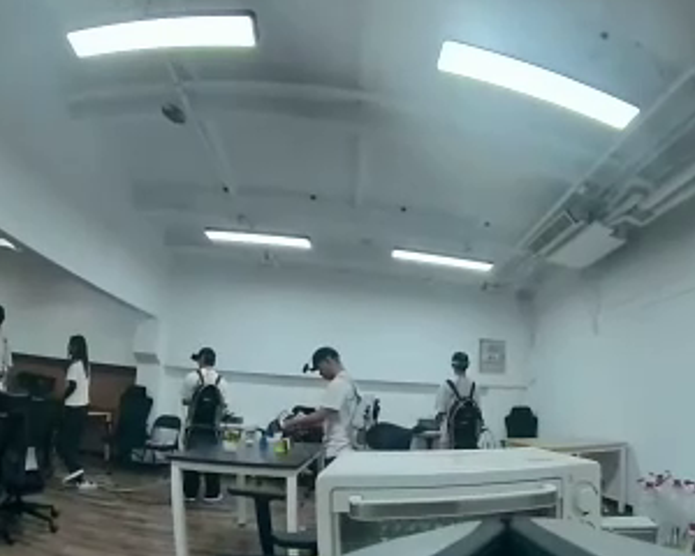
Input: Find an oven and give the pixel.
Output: (459, 489)
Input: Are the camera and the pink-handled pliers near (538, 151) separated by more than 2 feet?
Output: Not in view
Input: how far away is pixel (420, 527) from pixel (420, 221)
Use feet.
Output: 13.6 feet
